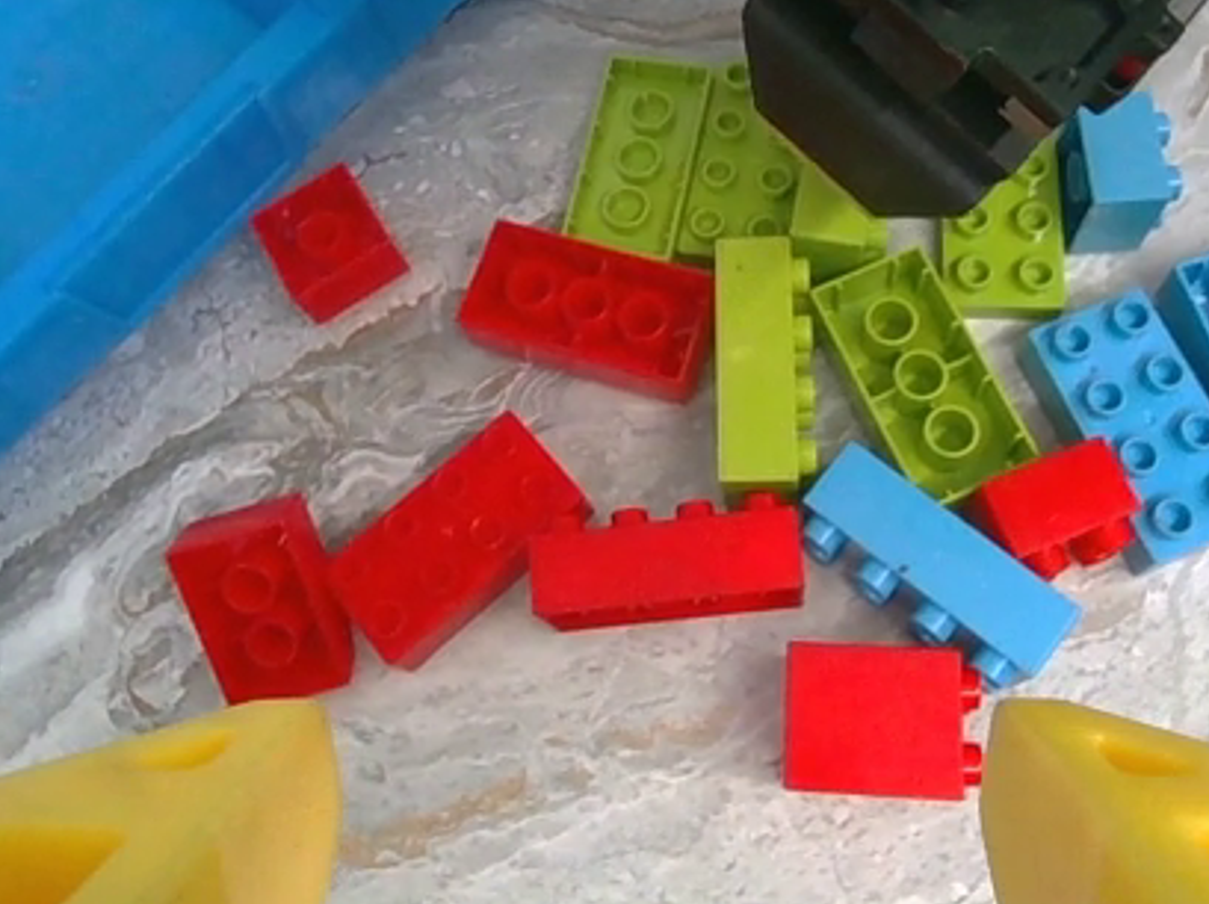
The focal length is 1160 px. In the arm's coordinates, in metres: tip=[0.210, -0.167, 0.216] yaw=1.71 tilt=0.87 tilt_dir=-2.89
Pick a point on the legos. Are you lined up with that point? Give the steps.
Legos: at (657, 559)
Where the gripper would land if lowered vertically: (770, 813)
Gap right in the image ≈ -0.022 m
Gap up in the image ≈ 0.055 m
Image right, in the arm's axes = (cos(yaw), sin(yaw)) = (cos(1.71), sin(1.71)) = (-0.139, 0.990)
Image up, in the arm's axes = (-sin(yaw), cos(yaw)) = (-0.990, -0.139)
Move = gap right × image right + gap up × image up = -0.022 × (-0.139, 0.990) + 0.055 × (-0.990, -0.139) = (-0.051, -0.029) m
Target = tip + move = (0.210, -0.167) + (-0.051, -0.029) = (0.159, -0.196) m
Distance to move = √((-0.051)² + (-0.029)²) = 0.059 m
Lined up (within 0.02 m)? 0.059 ≥ 0.02, so no
